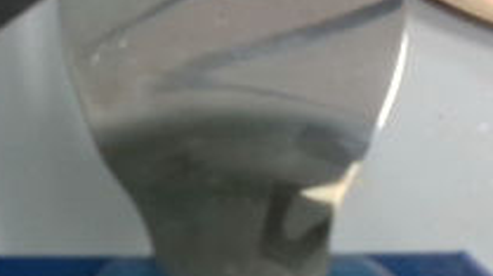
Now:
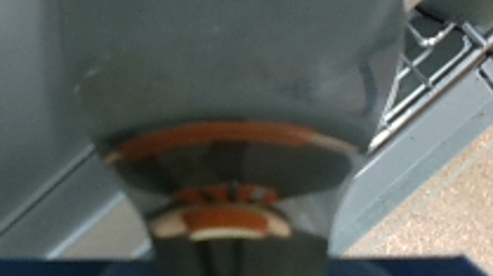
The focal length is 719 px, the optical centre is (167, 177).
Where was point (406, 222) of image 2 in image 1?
out of view
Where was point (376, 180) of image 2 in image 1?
out of view
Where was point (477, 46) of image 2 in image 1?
out of view
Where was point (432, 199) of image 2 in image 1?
out of view
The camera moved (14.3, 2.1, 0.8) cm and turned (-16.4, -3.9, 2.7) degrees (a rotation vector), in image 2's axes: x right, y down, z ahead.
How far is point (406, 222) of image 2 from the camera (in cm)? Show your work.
Same point in image 1: out of view, so can't triangulate
Depth ≈ 35.4 cm
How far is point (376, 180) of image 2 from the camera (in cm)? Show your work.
Same point in image 1: out of view, so can't triangulate
Depth ≈ 29.0 cm
